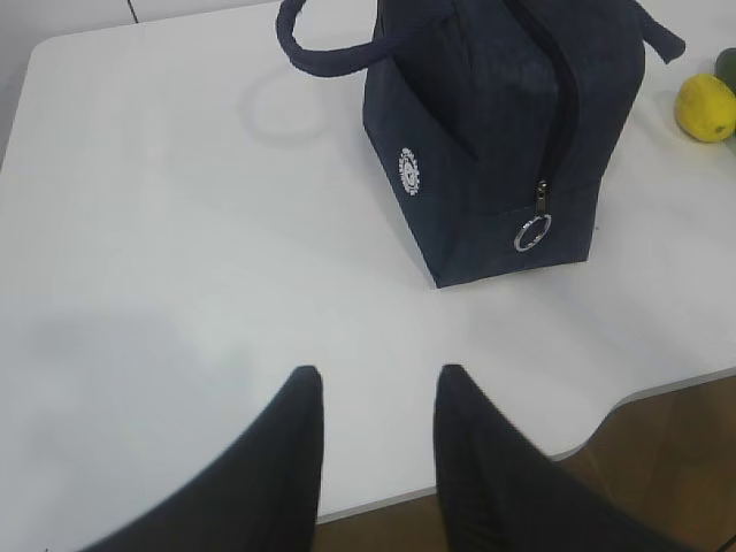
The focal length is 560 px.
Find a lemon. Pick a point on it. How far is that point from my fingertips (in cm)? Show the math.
Where the fingertips would meet: at (380, 424), depth ≈ 12.0 cm
Lemon: at (704, 106), depth ≈ 49.4 cm
Forward = object depth - fingertip depth = 49.4 - 12.0 = 37.4 cm
Right of the fingertips ≈ 28.8 cm
Down from the fingertips ≈ -16.6 cm
Total distance = sqrt(forward^2 + right^2 + down^2) = sqrt(37.4^2 + 28.8^2 + (-16.6)^2) = 50.0 cm
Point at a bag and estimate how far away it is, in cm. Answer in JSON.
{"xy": [495, 138], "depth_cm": 31.1}
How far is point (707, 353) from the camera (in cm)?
38.1
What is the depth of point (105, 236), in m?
0.458
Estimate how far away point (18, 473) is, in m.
0.343
